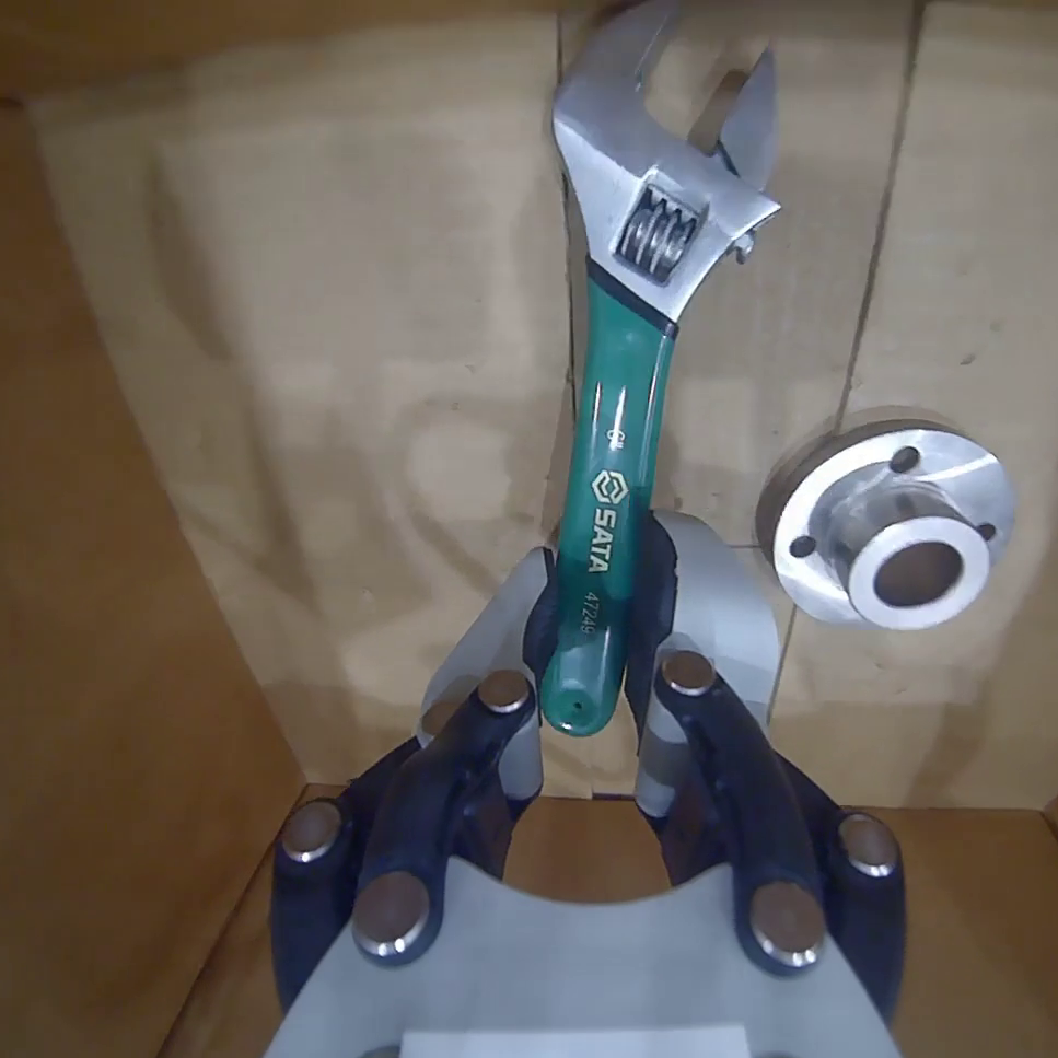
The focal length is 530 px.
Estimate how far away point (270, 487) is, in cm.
14.3
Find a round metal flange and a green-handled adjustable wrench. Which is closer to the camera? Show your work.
Round metal flange: at (891, 523), depth: about 11.5 cm
Green-handled adjustable wrench: at (662, 206), depth: about 9.3 cm
Comparison: 9.3 < 11.5
Closer: green-handled adjustable wrench
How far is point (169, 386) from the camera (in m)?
0.129
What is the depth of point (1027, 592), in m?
0.141
